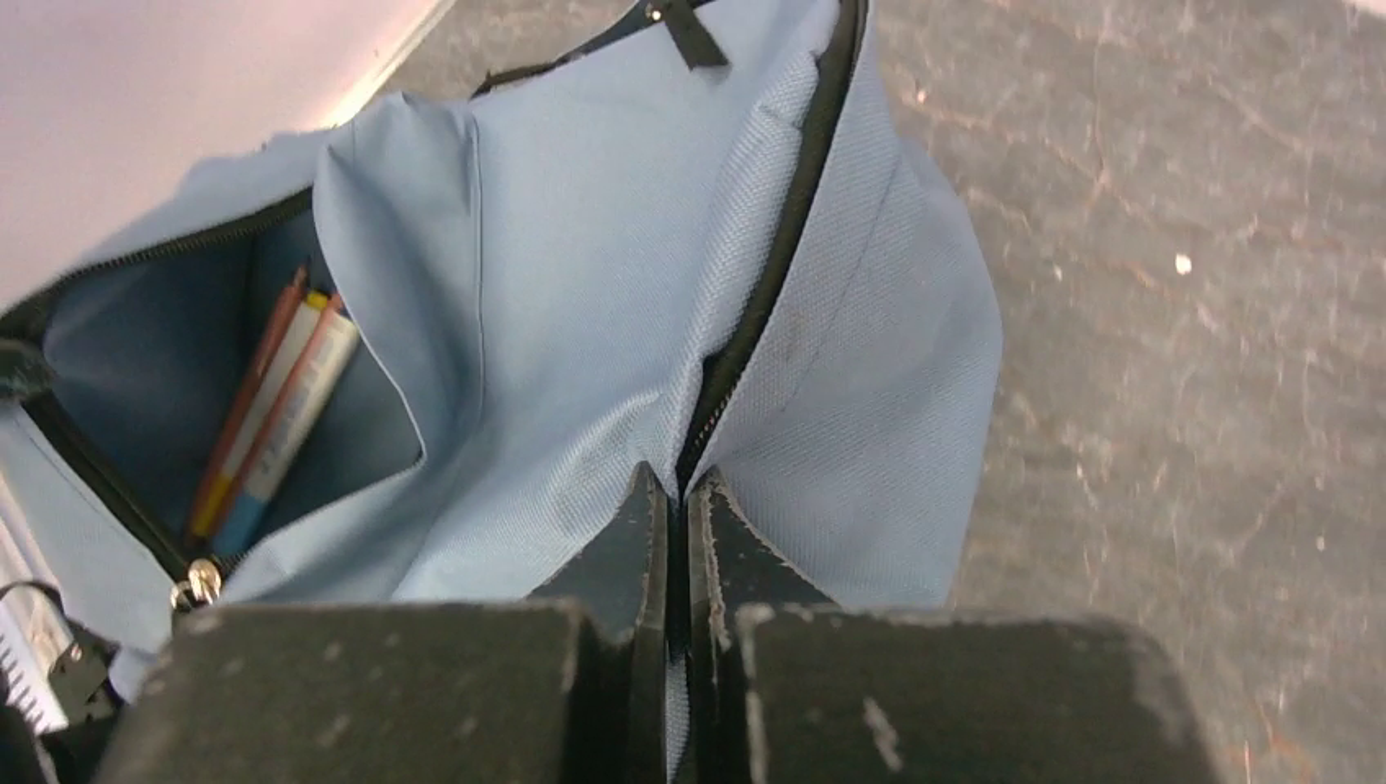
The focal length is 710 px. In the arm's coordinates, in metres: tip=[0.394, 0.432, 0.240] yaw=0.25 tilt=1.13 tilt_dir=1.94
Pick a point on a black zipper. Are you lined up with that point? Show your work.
Black zipper: pixel (118, 490)
Going straight down, the gripper lands at: (793, 523)
Error right in the image ≈ -0.185 m
Error up in the image ≈ 0.002 m
Image right, in the arm's axes = (cos(yaw), sin(yaw)) = (cos(0.25), sin(0.25)) = (0.969, 0.247)
Image up, in the arm's axes = (-sin(yaw), cos(yaw)) = (-0.247, 0.969)
Move = error right · image right + error up · image up = -0.185 · (0.969, 0.247) + 0.002 · (-0.247, 0.969) = (-0.180, -0.044) m
Target = tip + move = (0.394, 0.432) + (-0.180, -0.044) = (0.214, 0.388) m
Distance to move = √((-0.180)² + (-0.044)²) = 0.185 m
Lined up (within 0.02 m)? 0.185 ≥ 0.02, so no
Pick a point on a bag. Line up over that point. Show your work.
Bag: pixel (643, 249)
Going straight down, the gripper lands at: (793, 523)
Error right in the image ≈ -0.025 m
Error up in the image ≈ 0.073 m
Image right, in the arm's axes = (cos(yaw), sin(yaw)) = (cos(0.25), sin(0.25)) = (0.969, 0.247)
Image up, in the arm's axes = (-sin(yaw), cos(yaw)) = (-0.247, 0.969)
Move = error right · image right + error up · image up = -0.025 · (0.969, 0.247) + 0.073 · (-0.247, 0.969) = (-0.042, 0.065) m
Target = tip + move = (0.394, 0.432) + (-0.042, 0.065) = (0.352, 0.497) m
Distance to move = √((-0.042)² + 0.065²) = 0.077 m
Lined up before moving (within 0.02 m)? 0.077 ≥ 0.02, so no
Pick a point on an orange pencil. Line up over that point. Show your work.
Orange pencil: pixel (214, 466)
Going straight down, the gripper lands at: (793, 523)
Error right in the image ≈ -0.213 m
Error up in the image ≈ 0.017 m
Image right, in the arm's axes = (cos(yaw), sin(yaw)) = (cos(0.25), sin(0.25)) = (0.969, 0.247)
Image up, in the arm's axes = (-sin(yaw), cos(yaw)) = (-0.247, 0.969)
Move = error right · image right + error up · image up = -0.213 · (0.969, 0.247) + 0.017 · (-0.247, 0.969) = (-0.211, -0.036) m
Target = tip + move = (0.394, 0.432) + (-0.211, -0.036) = (0.183, 0.396) m
Distance to move = √((-0.211)² + (-0.036)²) = 0.214 m
Lined up before moving (within 0.02 m)? 0.214 ≥ 0.02, so no
